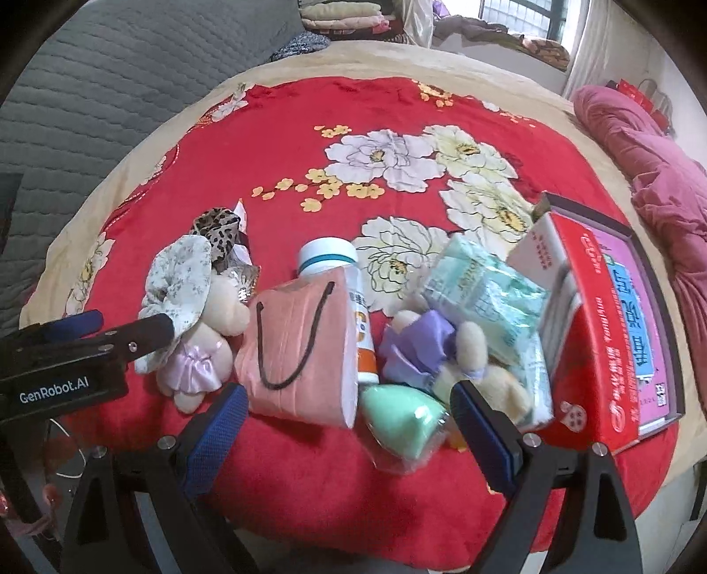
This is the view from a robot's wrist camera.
<question>What's the depth of the spot at pixel [475, 183] in this frame? (in m) Number only.</question>
<answer>0.298</answer>
<question>please estimate depth for the spot at pixel [237, 272]
(in m) Number only.</question>
<answer>0.184</answer>
<question>i need the depth for the spot at pixel [368, 134]
(in m) Number only.</question>
<answer>0.353</answer>
<question>The spot at pixel [267, 523] is how far from the spot at pixel [368, 134]? (in m) Number only.</question>
<answer>0.476</answer>
